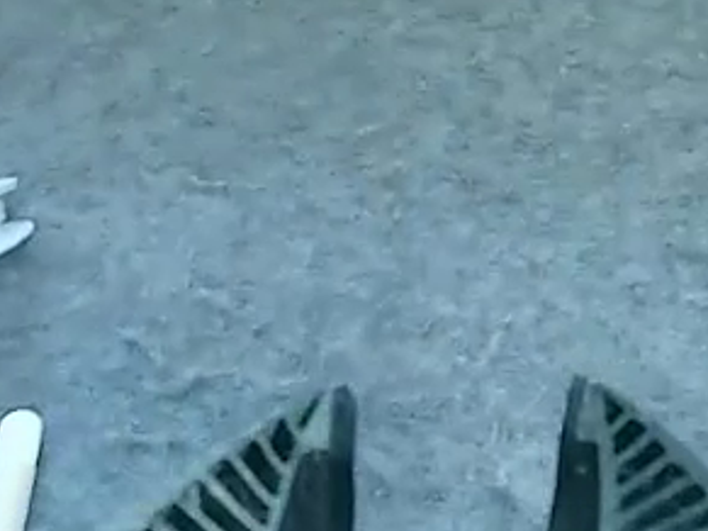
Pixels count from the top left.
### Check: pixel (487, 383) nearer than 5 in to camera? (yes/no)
no

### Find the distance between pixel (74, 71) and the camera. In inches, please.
15.0 in

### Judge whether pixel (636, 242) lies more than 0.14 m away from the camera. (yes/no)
yes

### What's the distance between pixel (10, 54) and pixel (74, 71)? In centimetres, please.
2.9 cm

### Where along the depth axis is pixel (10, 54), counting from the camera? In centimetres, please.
39.5 cm

